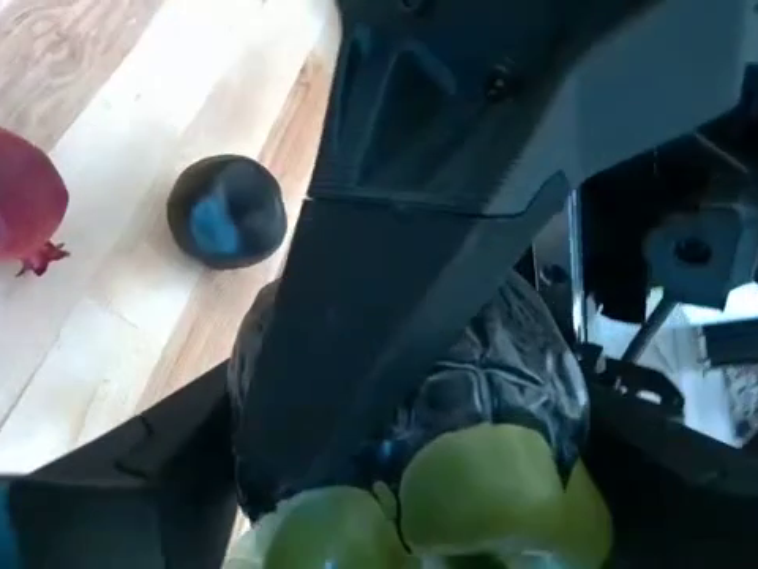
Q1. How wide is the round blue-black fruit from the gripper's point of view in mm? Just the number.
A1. 52

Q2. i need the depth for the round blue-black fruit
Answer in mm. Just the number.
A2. 227

